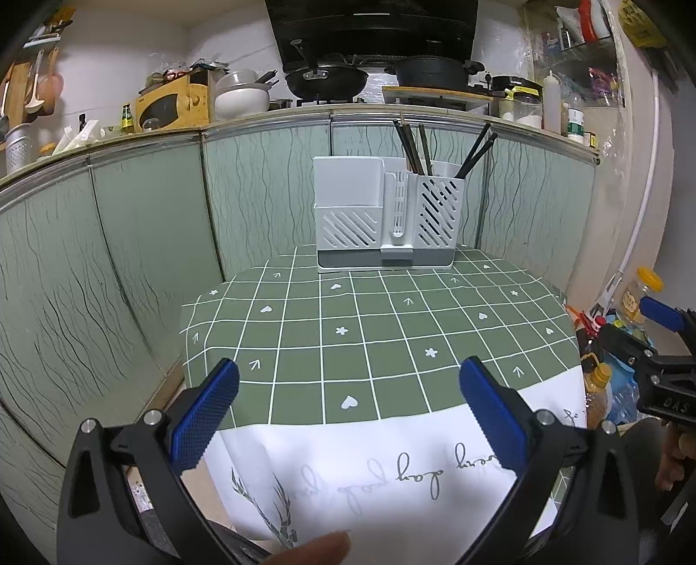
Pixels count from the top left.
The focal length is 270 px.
Prompt: At what distance from the camera does the spot at pixel (148,248) appear? Tell me briefly.
Response: About 0.576 m from the camera.

Prompt: So which is further, the spot at pixel (427,430) or the spot at pixel (490,357)? Answer in a sentence.
Response: The spot at pixel (490,357) is further away.

Prompt: What is the distance between the camera and the spot at pixel (218,76)? Answer in a sentence.
Response: Its depth is about 0.785 m.

